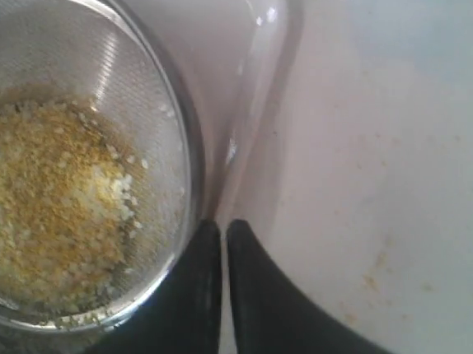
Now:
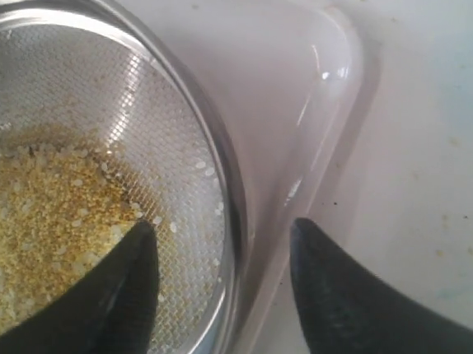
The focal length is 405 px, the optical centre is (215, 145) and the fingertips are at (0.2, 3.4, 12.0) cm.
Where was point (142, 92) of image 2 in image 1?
[110, 49]
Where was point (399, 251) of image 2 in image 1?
[326, 169]
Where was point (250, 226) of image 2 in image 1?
[208, 160]
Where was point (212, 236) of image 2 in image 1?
[178, 169]
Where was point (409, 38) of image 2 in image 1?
out of view
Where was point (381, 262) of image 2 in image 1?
[312, 180]
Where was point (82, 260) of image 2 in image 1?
[69, 195]
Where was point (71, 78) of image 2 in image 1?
[47, 41]
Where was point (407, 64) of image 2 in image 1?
[323, 9]
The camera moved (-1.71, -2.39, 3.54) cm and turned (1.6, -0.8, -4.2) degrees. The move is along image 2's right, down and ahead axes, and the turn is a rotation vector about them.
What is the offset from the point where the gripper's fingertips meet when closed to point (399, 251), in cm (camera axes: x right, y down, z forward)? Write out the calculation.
Match in image 1: (326, 169)
Lens distortion: small
With the camera's turn undone = (326, 169) rotated by (-1.6, 0.8, 4.2) degrees = (330, 189)
Disparity in x = 330 - 399 = -69 px
Pixels from centre = 330 - 215 = 115 px
Depth = (focal length * move right - pixels from centre * move ahead) / disparity = (405 * (-1.71) - 115 * 3.54) / (-69) = (-692.55 - 407.1) / (-69) = -1099.65 / (-69) = 15.9 cm
Right of the camera = (x - centre x) * depth / focal length = (399 - 215) * 15.9 / 405 = 7.2 cm
Down from the camera = (y - centre y) * depth / focal length = (251 - 145) * 15.9 / 405 = 4.2 cm
Offset = (right, down, depth) - fingertips = (7.2, 4.2, 15.9) - (0.2, 3.4, 12.0) = (7.0, 0.8, 3.9) cm
Between the fingers? no
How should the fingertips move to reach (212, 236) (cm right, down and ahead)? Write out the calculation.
Match in image 1: (178, 169)
Lens distortion: small
With the camera's turn undone = (178, 169) rotated by (-1.6, 0.8, 4.2) degrees = (182, 178)
Disparity in y = 178 - 236 = -58 px
Pixels from centre = 178 - 145 = 33 px
Depth = (focal length * move down - pixels from centre * move ahead) / disparity = (405 * (-2.39) - 33 * 3.54) / (-58) = (-967.95 - 116.82) / (-58) = -1084.77 / (-58) = 18.7 cm
Right of the camera = (x - centre x) * depth / focal length = (212 - 215) * 18.7 / 405 = -0.1 cm
Down from the camera = (y - centre y) * depth / focal length = (236 - 145) * 18.7 / 405 = 4.2 cm
Offset = (right, down, depth) - fingertips = (-0.1, 4.2, 18.7) - (0.2, 3.4, 12.0) = (-0.3, 0.8, 6.7) cm
Between the fingers? no
